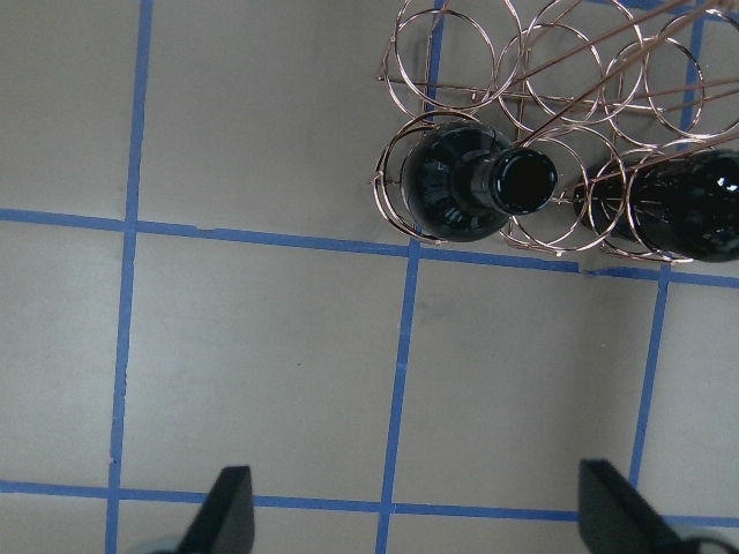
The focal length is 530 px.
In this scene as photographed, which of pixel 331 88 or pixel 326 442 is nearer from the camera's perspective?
pixel 331 88

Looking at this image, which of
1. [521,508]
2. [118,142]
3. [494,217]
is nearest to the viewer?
[494,217]

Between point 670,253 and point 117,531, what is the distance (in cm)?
51.2

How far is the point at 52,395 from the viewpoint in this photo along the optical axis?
463 mm

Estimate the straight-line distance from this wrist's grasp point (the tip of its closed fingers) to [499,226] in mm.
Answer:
193

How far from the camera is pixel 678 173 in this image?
341mm

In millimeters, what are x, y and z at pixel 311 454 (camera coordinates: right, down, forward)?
(-60, 165, 488)

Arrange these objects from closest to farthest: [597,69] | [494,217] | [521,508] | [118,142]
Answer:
1. [494,217]
2. [118,142]
3. [597,69]
4. [521,508]

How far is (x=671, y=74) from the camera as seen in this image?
483mm

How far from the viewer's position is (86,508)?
475 mm

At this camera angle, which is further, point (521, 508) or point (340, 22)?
point (521, 508)

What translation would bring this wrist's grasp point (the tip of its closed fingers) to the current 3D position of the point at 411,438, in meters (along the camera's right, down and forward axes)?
(0.022, 0.092, 0.335)

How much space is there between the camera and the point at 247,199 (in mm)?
461

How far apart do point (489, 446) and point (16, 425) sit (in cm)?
42.3

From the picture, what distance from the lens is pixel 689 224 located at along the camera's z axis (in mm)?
328

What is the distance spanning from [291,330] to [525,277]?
21.8cm

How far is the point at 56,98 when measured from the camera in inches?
17.34

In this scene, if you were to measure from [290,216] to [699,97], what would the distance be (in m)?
0.39

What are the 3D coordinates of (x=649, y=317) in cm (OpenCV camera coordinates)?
(25.8, 4.2, 50.3)

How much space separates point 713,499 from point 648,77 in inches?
16.33

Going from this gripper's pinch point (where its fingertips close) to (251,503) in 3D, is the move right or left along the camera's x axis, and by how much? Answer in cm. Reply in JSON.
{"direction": "left", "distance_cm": 4.5}

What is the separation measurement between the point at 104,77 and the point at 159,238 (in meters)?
0.14

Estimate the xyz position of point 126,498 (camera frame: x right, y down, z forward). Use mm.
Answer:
(-225, 202, 478)

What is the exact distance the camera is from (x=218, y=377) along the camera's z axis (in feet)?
1.56

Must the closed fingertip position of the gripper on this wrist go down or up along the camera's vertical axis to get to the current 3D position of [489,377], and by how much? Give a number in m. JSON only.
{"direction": "down", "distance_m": 0.037}

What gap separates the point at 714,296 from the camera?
1.662 feet

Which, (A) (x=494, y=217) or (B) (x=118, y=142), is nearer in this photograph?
(A) (x=494, y=217)
